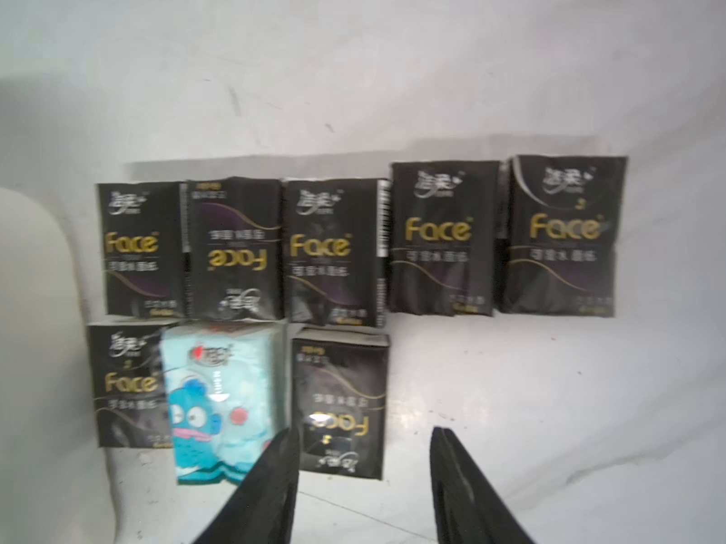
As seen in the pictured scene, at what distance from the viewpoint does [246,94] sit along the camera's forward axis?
154mm

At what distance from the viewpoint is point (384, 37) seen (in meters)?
0.144

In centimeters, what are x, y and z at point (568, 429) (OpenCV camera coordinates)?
(10.2, 7.3, 15.0)

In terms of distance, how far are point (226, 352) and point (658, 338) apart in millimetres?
200

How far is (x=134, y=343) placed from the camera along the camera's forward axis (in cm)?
15.3

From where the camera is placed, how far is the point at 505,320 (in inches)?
5.85

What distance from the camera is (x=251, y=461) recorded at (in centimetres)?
14.2

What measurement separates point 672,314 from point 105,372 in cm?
27.6

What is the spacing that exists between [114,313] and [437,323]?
0.532 ft

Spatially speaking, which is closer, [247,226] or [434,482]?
[434,482]

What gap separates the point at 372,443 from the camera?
0.461ft

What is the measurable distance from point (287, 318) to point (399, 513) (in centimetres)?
11.7

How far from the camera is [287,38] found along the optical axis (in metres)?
0.149

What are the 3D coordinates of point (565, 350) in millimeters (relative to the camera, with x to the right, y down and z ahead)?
(98, 35, 146)

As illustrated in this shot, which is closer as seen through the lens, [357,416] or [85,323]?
[357,416]

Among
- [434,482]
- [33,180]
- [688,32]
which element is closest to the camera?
[434,482]

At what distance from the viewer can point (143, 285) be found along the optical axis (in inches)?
5.83
